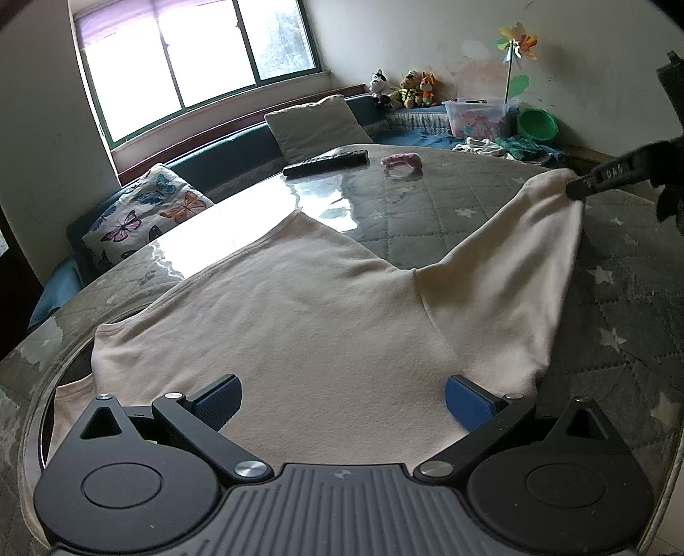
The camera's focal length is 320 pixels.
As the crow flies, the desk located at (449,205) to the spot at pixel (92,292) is 559 mm.
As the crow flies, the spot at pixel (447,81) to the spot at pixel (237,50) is 1806 mm.
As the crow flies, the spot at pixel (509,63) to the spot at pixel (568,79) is 347 mm.
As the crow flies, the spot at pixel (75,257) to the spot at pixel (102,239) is 332 mm.
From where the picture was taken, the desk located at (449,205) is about 332 mm away.
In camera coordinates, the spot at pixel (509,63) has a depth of 1188 mm.
